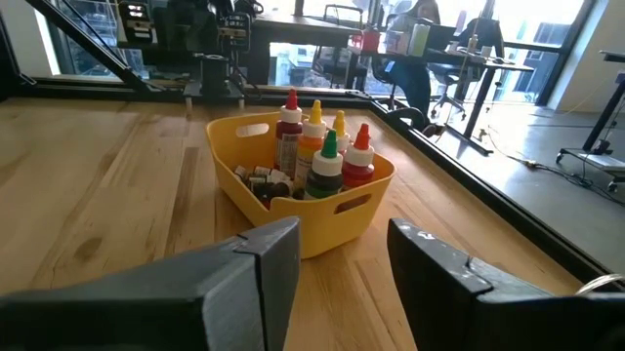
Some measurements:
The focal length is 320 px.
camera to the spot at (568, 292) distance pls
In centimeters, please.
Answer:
Roughly 30.9 cm from the viewpoint.
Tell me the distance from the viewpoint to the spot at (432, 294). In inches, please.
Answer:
Roughly 2.9 in.
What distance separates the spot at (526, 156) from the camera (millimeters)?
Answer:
2957 mm from the camera.
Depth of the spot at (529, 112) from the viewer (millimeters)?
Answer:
Estimated at 4444 mm.
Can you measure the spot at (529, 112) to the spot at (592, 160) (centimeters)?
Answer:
207.4 cm
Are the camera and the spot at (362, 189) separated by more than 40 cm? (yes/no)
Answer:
no
